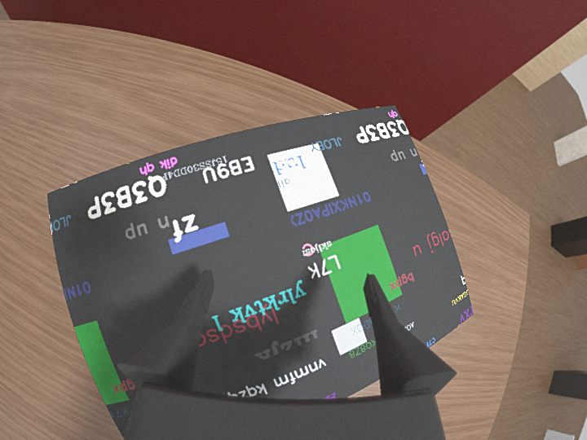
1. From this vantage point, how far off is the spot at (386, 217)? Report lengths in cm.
~17.7 centimeters.
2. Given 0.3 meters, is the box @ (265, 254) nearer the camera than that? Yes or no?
Yes.
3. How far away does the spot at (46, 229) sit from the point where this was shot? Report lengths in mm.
~176 millimeters.
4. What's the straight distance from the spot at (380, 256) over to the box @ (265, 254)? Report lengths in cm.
~7.1 centimeters.
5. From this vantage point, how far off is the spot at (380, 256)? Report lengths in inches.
~6.7 inches.
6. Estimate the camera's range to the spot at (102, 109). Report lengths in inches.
~8.2 inches.
